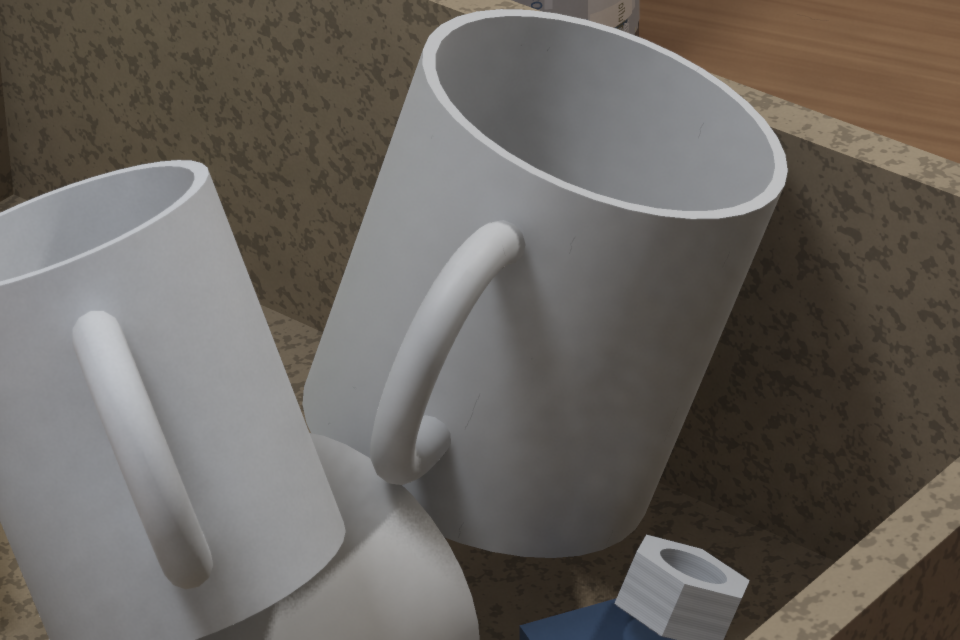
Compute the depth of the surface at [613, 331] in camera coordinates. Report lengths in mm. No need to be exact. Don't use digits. seven hundred fifty-nine millimetres
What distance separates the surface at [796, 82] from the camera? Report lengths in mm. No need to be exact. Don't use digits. one thousand seventy-five millimetres
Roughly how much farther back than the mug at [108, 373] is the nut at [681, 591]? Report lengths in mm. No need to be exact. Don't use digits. one hundred thirteen millimetres
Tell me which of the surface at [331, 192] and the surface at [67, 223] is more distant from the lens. the surface at [331, 192]
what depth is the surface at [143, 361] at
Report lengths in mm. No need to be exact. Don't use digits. six hundred eighty-one millimetres
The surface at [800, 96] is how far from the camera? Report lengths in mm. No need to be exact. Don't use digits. one thousand sixty-seven millimetres
